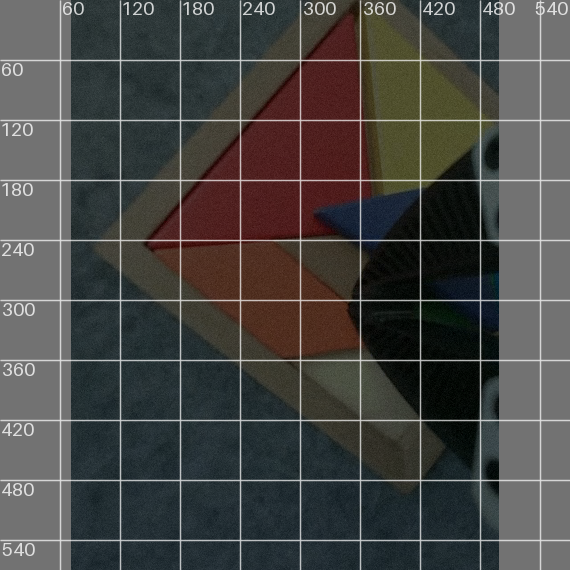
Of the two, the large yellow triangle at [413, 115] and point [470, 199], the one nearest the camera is point [470, 199].
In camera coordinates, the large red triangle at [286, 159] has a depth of 120 mm.
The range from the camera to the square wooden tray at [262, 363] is 119 mm.
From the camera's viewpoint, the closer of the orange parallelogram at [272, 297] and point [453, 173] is point [453, 173].
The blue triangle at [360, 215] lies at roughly 116 mm from the camera.
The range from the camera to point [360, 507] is 132 mm.
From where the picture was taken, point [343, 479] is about 131 mm away.
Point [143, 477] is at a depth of 122 mm.
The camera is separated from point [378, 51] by 125 mm.
